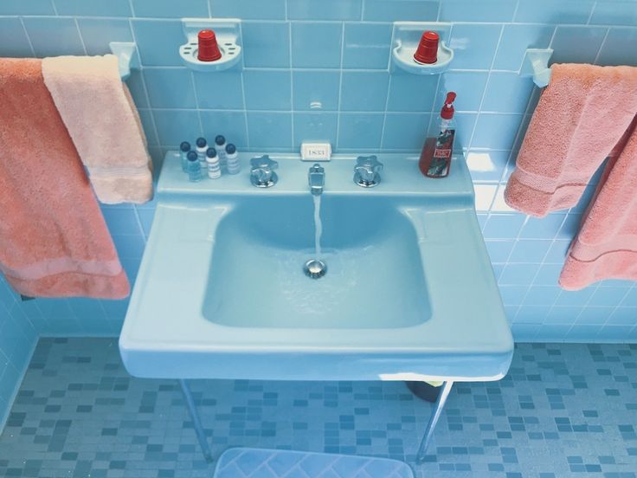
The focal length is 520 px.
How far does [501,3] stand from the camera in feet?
3.39

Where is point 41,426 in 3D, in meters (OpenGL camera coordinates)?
(-0.94, -0.64, -1.77)

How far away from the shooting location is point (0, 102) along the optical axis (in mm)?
1075

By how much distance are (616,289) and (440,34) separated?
3.83 ft

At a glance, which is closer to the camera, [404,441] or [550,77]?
[550,77]

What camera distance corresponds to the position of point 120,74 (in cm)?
107

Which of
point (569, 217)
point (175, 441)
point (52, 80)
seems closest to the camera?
point (52, 80)

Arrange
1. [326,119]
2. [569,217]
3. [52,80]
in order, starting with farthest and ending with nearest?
1. [569,217]
2. [326,119]
3. [52,80]

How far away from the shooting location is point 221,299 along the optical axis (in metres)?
1.17

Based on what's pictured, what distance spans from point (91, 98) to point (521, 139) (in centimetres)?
99

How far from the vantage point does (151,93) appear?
46.7 inches

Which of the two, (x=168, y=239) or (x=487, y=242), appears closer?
(x=168, y=239)

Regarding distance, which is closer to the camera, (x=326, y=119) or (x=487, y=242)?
(x=326, y=119)

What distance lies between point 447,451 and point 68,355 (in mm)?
1396

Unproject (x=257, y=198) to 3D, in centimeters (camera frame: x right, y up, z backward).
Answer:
(-15, 10, -125)

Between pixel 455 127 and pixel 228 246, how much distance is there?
0.62 m

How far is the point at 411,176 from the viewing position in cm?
129

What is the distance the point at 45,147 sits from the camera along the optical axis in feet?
3.83

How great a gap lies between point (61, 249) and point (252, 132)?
0.62m

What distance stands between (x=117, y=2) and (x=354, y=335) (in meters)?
0.80

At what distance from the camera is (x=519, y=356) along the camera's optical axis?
1.99m

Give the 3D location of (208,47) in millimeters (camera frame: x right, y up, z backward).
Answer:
(-215, 373, -1017)

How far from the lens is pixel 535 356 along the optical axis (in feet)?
6.51
